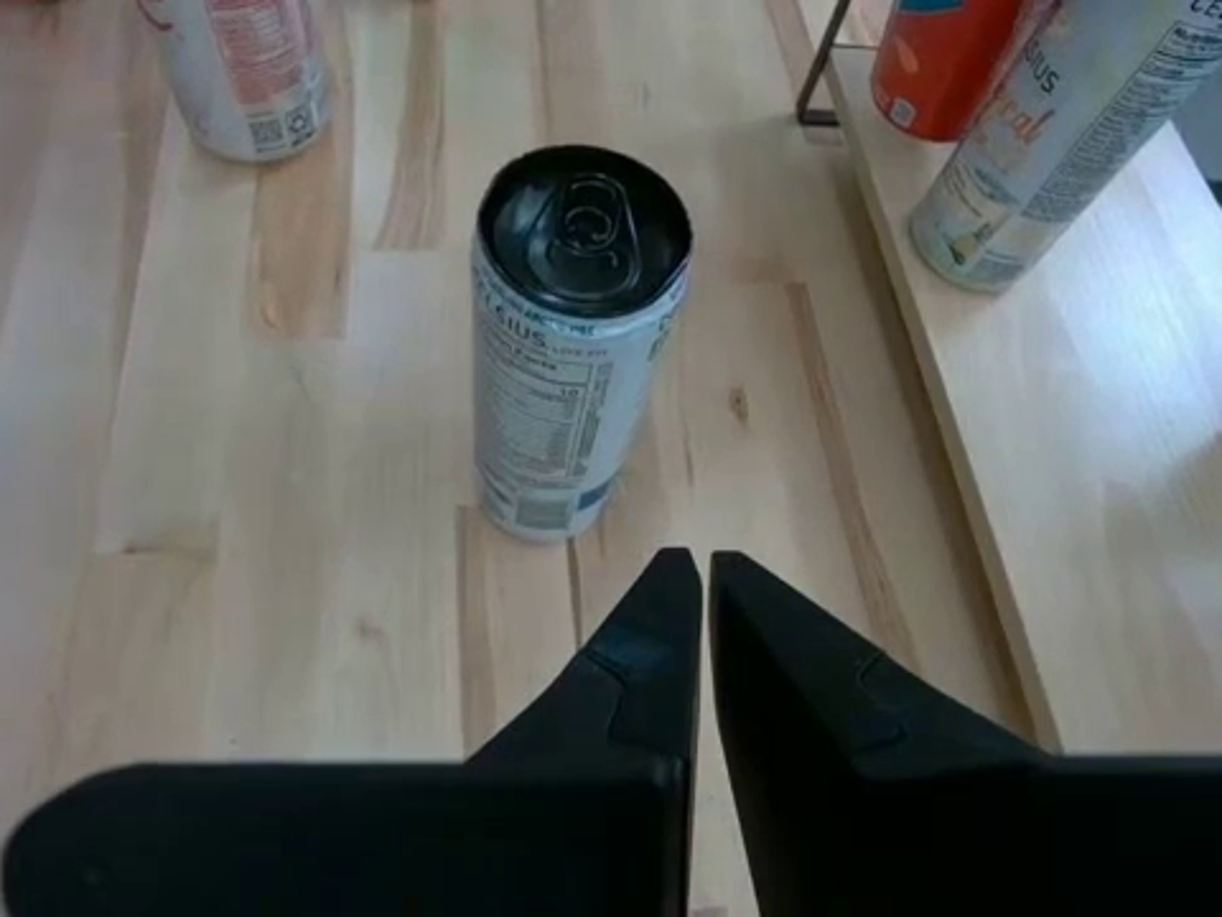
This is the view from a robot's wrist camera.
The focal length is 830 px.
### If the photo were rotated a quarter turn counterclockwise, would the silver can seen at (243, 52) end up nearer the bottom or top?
bottom

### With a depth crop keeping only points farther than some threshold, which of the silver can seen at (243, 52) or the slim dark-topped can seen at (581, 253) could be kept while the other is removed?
the silver can

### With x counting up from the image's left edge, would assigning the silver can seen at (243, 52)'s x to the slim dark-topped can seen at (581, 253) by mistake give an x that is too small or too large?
too small

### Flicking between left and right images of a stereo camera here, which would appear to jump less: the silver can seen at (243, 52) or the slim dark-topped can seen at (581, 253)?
the silver can

